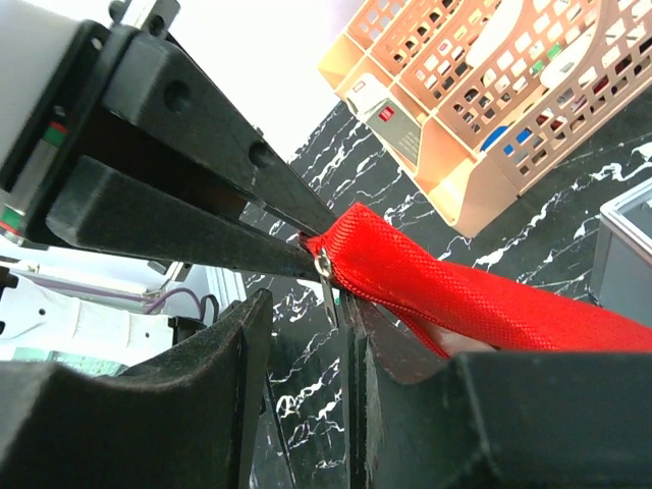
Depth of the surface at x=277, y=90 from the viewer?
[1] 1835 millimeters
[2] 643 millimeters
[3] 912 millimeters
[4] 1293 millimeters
[2] 643 millimeters
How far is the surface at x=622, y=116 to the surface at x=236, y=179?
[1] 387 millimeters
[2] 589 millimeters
[1] 387 millimeters
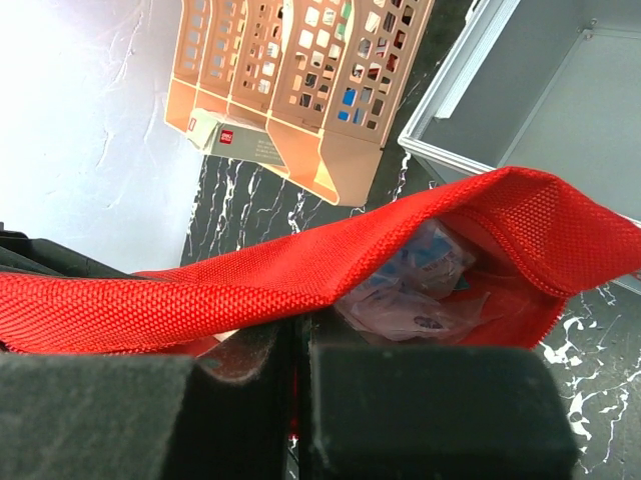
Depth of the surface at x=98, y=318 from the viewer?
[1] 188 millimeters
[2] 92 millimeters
[2] 92 millimeters
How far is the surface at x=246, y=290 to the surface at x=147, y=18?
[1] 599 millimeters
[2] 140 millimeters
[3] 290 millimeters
[1] 599 millimeters
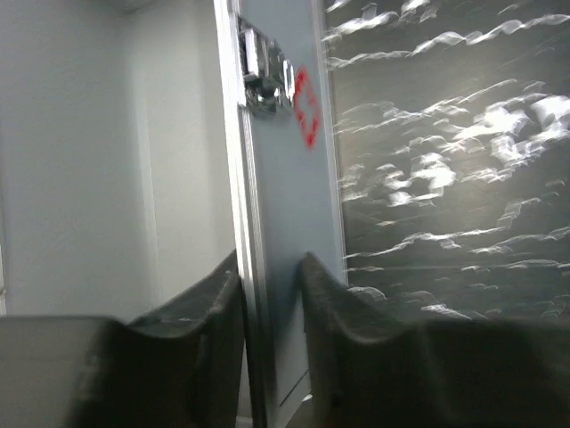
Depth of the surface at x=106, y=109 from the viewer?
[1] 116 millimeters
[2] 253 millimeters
[2] 253 millimeters
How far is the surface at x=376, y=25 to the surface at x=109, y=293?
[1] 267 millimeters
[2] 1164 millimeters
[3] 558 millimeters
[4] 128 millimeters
[1] 267 millimeters
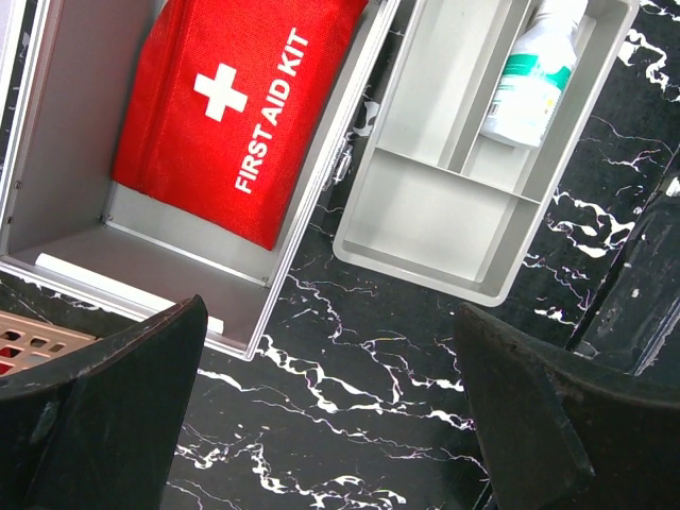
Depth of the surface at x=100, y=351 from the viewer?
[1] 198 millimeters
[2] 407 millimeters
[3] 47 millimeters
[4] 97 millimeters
[4] 97 millimeters
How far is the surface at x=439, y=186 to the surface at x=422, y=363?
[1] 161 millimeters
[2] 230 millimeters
[1] 161 millimeters
